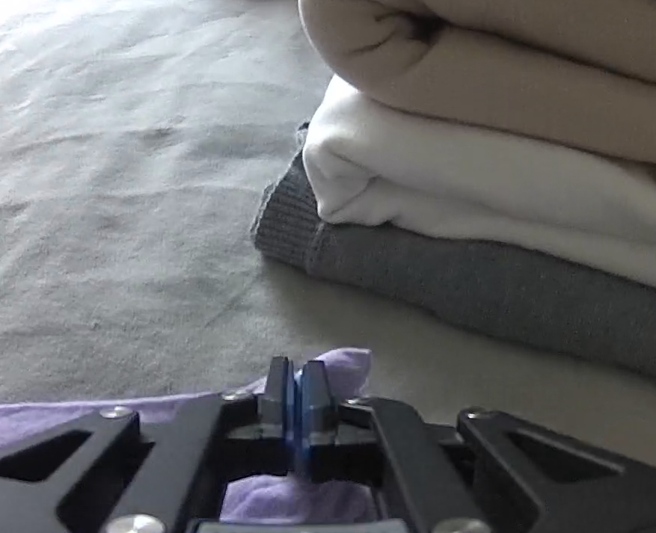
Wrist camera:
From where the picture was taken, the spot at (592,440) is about 169 mm away.
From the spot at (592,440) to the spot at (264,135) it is 219 mm.
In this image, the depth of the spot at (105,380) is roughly 170 mm.
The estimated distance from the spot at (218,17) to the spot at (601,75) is 381 mm.
